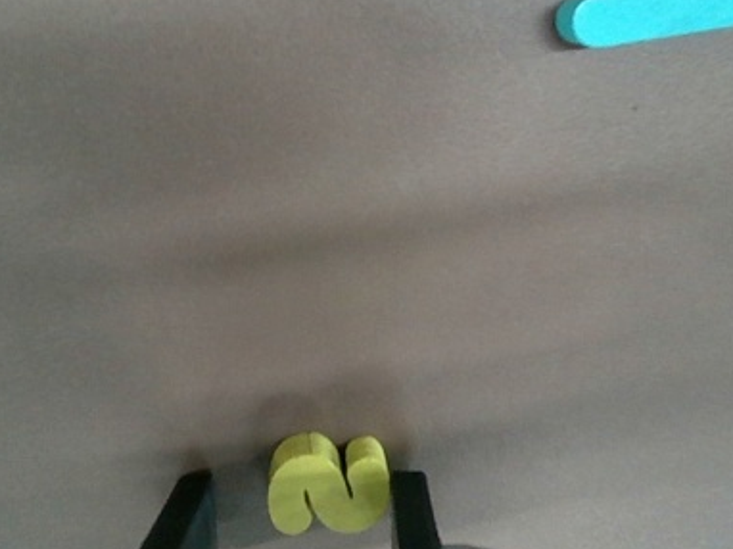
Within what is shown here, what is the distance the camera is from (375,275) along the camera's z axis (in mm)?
140

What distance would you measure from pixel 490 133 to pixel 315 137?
3.1 centimetres

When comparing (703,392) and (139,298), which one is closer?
(139,298)

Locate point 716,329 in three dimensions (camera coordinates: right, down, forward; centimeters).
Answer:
(7.2, 1.1, 15.4)

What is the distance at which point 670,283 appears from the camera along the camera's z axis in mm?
148

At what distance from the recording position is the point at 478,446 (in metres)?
0.159

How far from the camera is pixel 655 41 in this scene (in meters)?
0.128

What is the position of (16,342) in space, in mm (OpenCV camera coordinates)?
(-65, 13, 137)

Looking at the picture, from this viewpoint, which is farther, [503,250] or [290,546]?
[290,546]

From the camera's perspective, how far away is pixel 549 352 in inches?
5.98

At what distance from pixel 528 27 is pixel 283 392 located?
82 millimetres

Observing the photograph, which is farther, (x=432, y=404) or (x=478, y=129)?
(x=432, y=404)

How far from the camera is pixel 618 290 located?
148 mm

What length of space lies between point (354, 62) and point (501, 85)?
2.6 centimetres

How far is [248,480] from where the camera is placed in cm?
15.6

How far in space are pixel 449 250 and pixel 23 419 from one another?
0.088m

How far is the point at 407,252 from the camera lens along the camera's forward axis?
0.456 feet

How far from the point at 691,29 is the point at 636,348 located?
0.064m

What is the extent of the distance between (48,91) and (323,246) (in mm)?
54

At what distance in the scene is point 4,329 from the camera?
136 mm

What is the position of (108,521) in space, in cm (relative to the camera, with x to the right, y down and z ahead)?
(-5.4, 5.1, 15.6)
